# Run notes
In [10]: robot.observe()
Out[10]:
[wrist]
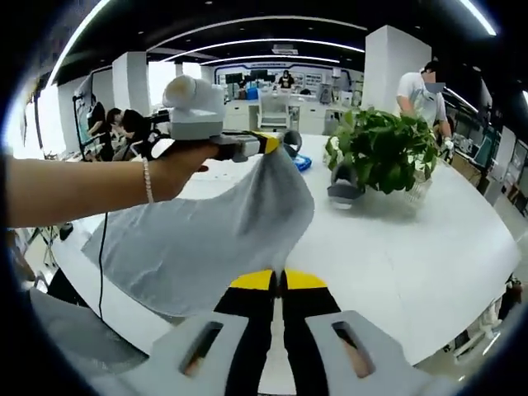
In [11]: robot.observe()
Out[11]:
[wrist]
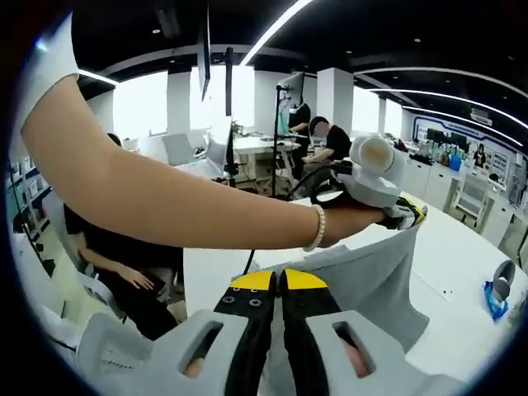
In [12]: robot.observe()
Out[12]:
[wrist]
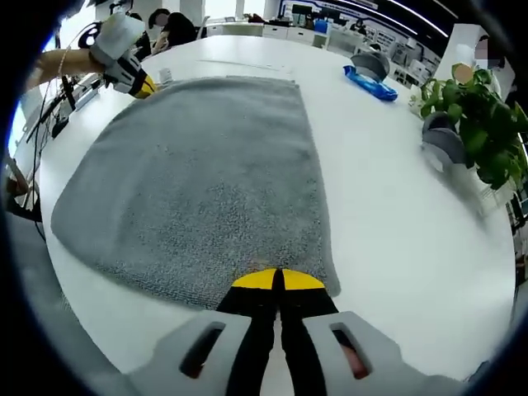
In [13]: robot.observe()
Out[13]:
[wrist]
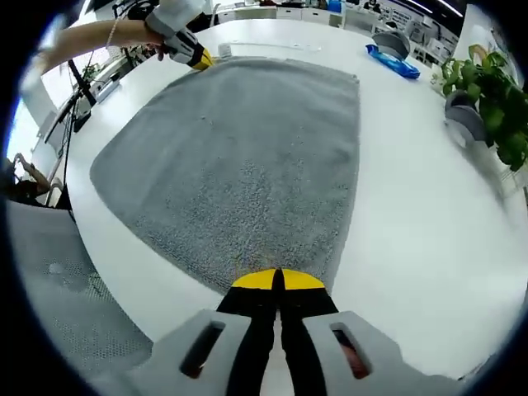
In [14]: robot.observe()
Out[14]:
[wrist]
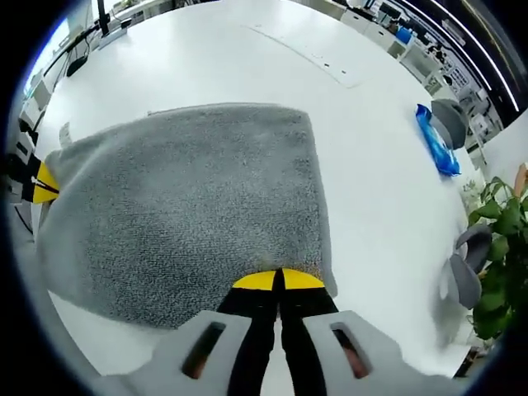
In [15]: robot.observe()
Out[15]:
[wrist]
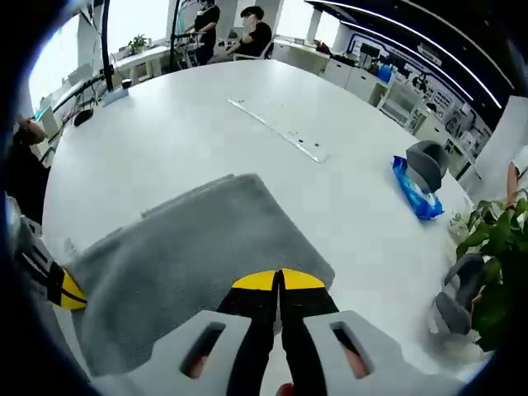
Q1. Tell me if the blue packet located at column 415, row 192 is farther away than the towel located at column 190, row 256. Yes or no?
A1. Yes

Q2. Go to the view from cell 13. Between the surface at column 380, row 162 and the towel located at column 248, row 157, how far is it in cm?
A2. Just about 14 cm.

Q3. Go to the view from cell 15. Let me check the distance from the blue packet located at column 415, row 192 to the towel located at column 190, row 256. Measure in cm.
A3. Roughly 40 cm.

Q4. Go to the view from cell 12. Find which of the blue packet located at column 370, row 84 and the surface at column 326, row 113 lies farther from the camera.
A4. The blue packet located at column 370, row 84 is farther.

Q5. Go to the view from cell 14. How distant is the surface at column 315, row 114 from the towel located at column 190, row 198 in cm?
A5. Around 16 cm.

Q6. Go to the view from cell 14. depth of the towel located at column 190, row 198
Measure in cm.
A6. It's roughly 12 cm from the lens.

